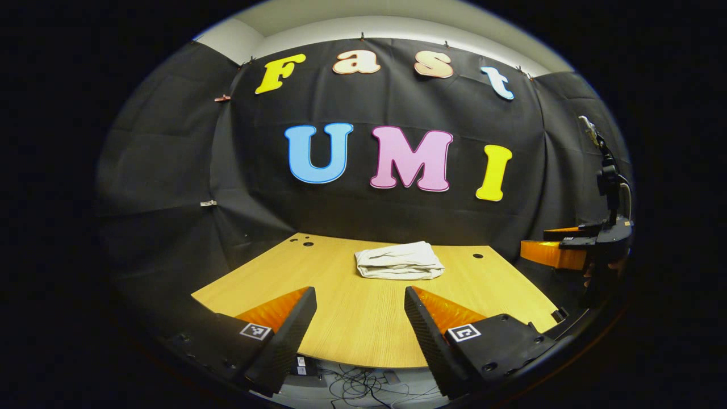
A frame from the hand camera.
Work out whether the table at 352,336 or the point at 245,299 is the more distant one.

the point at 245,299

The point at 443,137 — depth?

around 69.6 cm

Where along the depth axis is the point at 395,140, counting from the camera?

around 72.7 cm

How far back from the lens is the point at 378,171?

around 77.2 cm

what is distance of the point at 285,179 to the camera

around 85.2 cm

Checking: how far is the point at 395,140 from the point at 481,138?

around 42.4 cm

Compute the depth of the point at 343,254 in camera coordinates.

around 79.6 cm

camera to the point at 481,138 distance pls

around 66.7 cm

